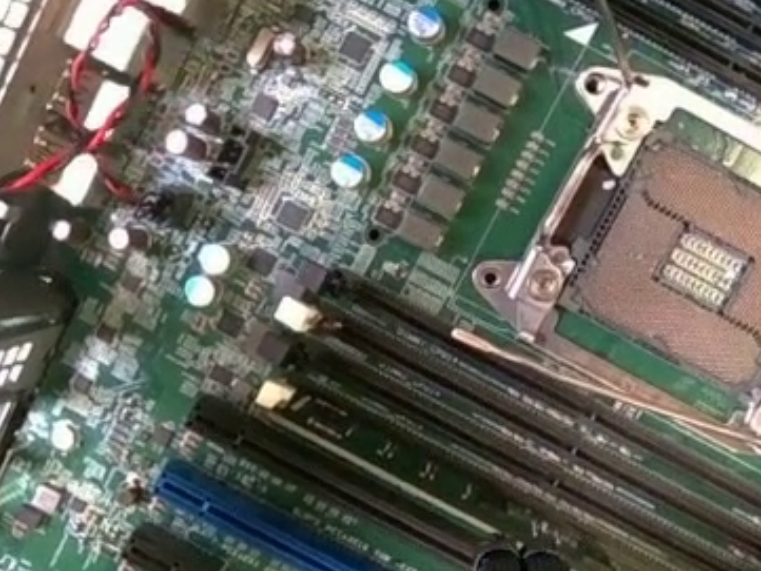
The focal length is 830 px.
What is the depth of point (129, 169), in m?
0.219
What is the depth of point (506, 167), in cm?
21.5
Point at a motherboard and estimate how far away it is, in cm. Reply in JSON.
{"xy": [313, 62], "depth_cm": 21.4}
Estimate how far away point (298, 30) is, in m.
0.214
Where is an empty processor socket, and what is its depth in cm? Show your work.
Pixel: (703, 262)
Endpoints: (662, 353), (748, 181)
Apparent span = √((748 - 662)² + (353 - 181)²) = 192 px
Real span ≈ 4.9 cm
Depth = focal length × real span / apparent span = 830 × 4.9 / 192 = 21.2 cm
